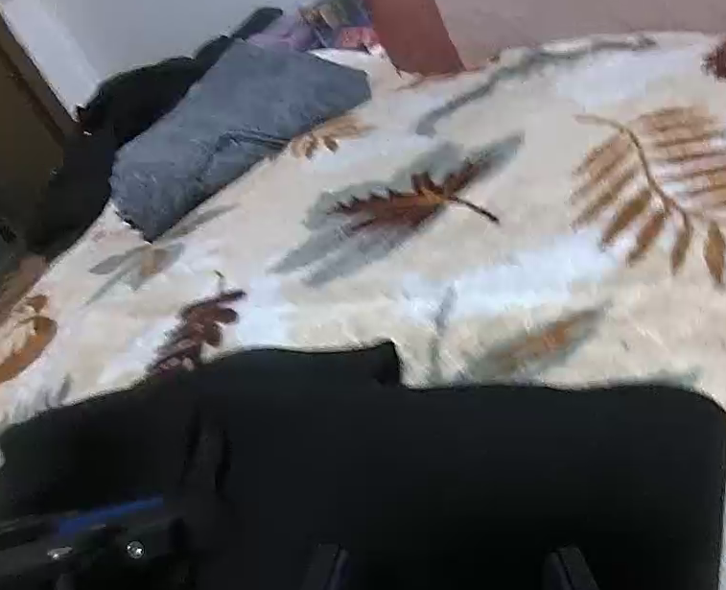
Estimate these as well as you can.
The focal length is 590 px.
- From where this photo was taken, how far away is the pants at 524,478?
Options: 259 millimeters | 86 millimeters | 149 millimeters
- 149 millimeters
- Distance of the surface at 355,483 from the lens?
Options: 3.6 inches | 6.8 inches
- 6.8 inches
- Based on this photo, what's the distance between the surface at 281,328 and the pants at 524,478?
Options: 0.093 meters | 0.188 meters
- 0.188 meters
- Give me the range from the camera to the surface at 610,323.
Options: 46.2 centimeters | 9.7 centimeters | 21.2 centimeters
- 21.2 centimeters
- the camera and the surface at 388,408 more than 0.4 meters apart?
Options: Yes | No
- No
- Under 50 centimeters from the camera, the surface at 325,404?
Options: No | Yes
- Yes
